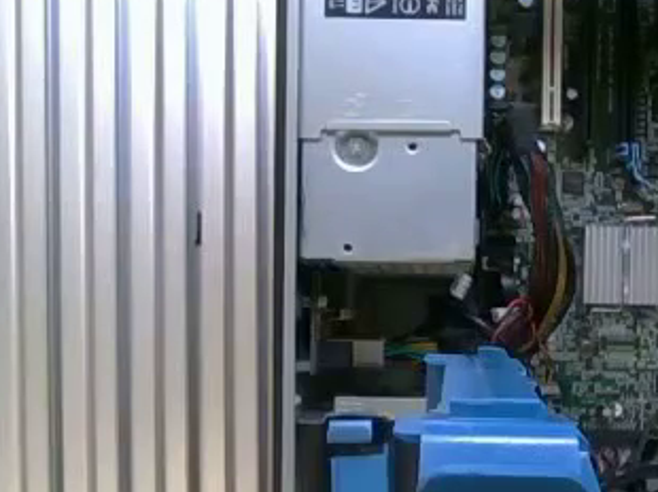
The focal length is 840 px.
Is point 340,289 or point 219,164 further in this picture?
point 219,164

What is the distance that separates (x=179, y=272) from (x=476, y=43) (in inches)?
9.08

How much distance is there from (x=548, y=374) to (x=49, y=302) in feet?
0.90

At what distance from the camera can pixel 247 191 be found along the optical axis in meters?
0.47

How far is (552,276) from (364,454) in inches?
5.01

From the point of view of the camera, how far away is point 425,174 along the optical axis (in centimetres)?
30.3

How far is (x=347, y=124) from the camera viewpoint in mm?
306

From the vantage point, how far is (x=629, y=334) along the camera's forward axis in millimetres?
431

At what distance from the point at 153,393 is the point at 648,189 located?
287mm

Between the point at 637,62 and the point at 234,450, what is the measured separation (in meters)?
0.30

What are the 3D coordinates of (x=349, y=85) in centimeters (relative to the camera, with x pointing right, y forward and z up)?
(0.8, 30.8, 5.6)

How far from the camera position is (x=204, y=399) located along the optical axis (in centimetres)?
46.3

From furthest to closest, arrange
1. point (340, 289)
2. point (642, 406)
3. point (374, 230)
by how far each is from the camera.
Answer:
1. point (642, 406)
2. point (340, 289)
3. point (374, 230)

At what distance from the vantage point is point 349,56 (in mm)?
309

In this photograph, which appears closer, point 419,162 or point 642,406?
point 419,162

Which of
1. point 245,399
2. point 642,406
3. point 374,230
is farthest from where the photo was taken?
point 245,399

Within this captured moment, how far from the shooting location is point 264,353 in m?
0.47

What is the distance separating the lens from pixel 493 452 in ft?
0.31

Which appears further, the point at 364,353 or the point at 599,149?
the point at 599,149

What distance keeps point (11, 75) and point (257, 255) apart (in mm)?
167

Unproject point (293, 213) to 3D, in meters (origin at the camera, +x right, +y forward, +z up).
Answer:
(-0.012, 0.303, 0.011)

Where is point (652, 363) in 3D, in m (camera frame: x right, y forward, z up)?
(0.172, 0.429, -0.062)

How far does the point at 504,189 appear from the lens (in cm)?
42.8
